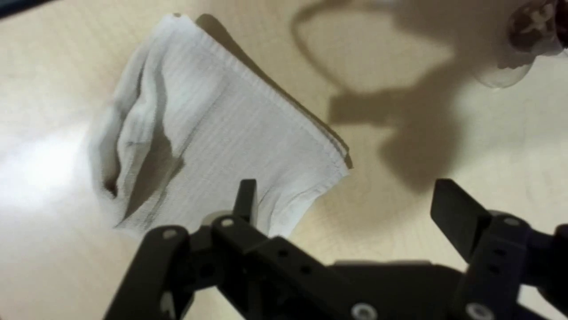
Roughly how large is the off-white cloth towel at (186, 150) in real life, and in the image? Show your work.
True size ≈ 20.6 cm
Edges: (114, 92), (289, 234)
Size in the image = √((289 - 114)² + (234 - 92)²) = 225 px
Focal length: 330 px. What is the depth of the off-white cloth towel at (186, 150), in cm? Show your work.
Distance from the camera = focal length × true size / size in the image = 330 × 20.6 / 225 = 30.2 cm
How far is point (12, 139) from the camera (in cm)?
28.3
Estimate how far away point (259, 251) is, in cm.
9.2
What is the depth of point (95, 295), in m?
0.322
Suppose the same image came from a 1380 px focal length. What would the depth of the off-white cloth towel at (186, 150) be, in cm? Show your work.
Distance from the camera = focal length × true size / size in the image = 1380 × 20.6 / 225 = 126.3 cm
